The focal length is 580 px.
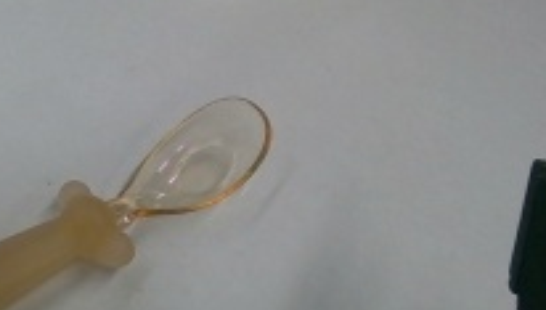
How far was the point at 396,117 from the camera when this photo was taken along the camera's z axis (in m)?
0.20

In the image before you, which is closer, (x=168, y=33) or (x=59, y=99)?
(x=59, y=99)

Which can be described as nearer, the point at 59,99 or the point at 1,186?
the point at 1,186

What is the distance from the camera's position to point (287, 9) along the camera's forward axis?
0.748ft

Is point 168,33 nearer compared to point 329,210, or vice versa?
point 329,210

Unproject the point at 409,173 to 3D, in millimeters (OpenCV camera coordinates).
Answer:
(42, 6, 190)

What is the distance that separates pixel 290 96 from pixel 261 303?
2.99 inches

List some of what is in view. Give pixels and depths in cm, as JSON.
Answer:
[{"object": "amber plastic spoon", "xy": [141, 207], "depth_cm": 15.3}]

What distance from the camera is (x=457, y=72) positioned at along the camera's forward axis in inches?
8.95

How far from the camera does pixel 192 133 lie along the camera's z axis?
177 millimetres

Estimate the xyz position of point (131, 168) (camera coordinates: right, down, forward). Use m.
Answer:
(-0.041, 0.004, 0.164)

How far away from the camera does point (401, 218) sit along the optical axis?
0.584ft

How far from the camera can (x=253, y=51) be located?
20.8cm

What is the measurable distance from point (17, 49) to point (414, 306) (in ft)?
0.47

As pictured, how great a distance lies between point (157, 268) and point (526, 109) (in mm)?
149

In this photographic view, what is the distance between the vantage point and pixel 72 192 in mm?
148

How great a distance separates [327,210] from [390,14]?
4.13 inches

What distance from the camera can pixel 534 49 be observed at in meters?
0.25
